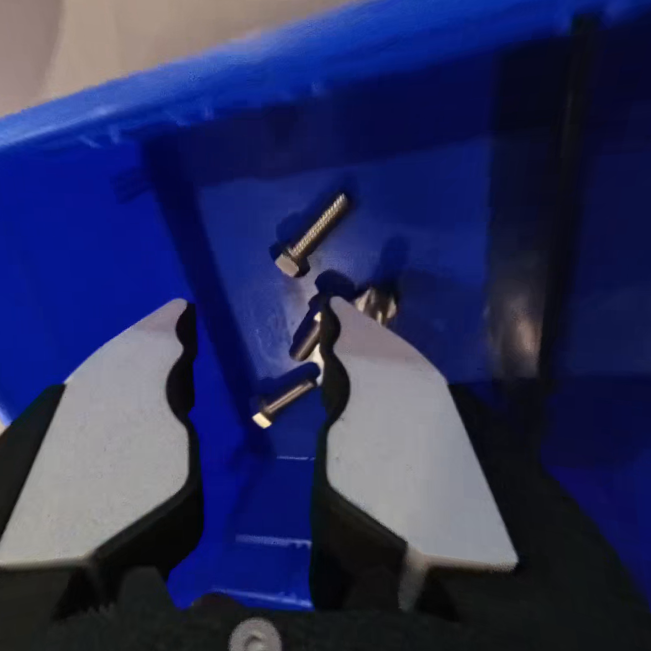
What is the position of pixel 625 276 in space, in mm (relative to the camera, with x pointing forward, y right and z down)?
(176, 103, -17)

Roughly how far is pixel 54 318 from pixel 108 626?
0.113 metres

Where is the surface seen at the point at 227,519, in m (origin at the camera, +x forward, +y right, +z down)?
(0.230, -0.055, 0.105)

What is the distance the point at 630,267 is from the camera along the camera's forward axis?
0.174 metres

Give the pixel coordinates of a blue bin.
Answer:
(53,242)

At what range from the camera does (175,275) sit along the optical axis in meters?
0.195

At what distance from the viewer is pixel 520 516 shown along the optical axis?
0.071 meters

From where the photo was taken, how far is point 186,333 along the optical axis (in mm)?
117

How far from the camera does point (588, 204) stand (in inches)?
6.49

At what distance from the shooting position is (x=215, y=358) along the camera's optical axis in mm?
225

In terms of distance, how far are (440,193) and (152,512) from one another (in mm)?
144

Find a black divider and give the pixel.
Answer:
[559,208]

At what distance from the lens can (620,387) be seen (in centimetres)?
20.1

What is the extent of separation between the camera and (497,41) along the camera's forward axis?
97 millimetres
